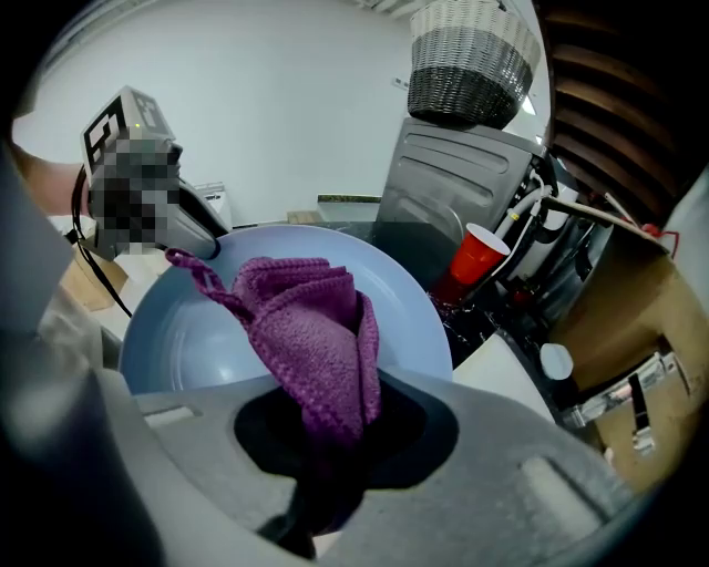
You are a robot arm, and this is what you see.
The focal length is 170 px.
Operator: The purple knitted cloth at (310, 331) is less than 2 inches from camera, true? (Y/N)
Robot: N.
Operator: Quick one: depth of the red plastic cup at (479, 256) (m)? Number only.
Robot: 0.204
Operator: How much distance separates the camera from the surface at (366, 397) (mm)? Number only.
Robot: 70
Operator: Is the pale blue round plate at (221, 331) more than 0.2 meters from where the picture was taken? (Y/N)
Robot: N.
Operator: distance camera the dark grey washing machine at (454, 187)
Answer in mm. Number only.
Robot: 421
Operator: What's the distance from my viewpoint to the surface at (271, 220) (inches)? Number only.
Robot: 67.8
